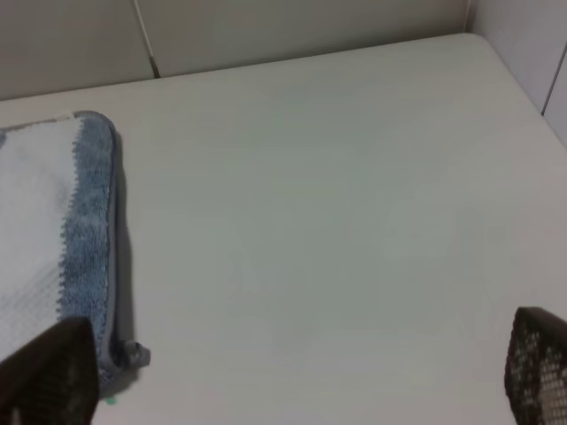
Prompt: How far away does the surface at (462, 388) sit from the point where this was shot? In centimeters, please. Number only.
Response: 39.7

Prompt: Checking: how far is the surface at (535, 235) from my camera right now? In centimeters, please. Number only.
Response: 48.3

Prompt: Tell me how far into the scene the surface at (476, 186) sits, measured from the camera. In centimeters, please. Number only.
Response: 52.7

Prompt: Would you say the surface at (97, 119) lies more than 150 centimeters from where the camera is? Yes or no?
Response: no

